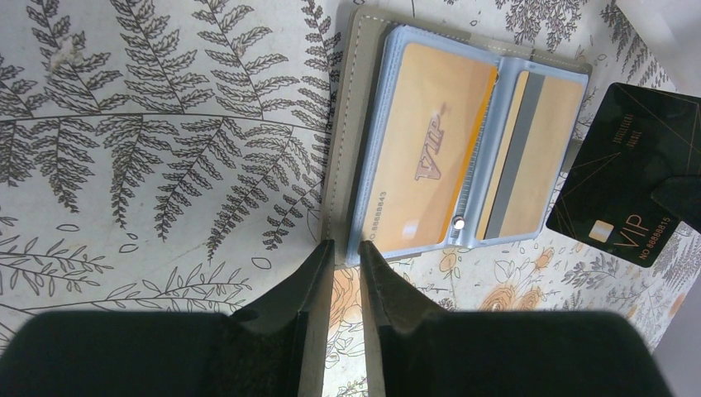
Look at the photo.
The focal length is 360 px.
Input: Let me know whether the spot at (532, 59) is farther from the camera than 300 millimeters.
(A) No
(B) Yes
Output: (A) No
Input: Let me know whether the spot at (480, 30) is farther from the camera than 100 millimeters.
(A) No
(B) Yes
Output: (B) Yes
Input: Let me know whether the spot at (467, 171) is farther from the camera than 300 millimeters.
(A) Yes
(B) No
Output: (B) No
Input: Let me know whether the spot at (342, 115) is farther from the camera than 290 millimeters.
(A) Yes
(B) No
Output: (B) No
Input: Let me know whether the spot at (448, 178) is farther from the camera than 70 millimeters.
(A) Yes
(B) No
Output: (A) Yes
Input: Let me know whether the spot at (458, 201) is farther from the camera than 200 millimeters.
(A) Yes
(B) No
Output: (B) No
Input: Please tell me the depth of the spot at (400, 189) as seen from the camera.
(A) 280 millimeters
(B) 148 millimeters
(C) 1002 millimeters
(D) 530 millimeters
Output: (B) 148 millimeters
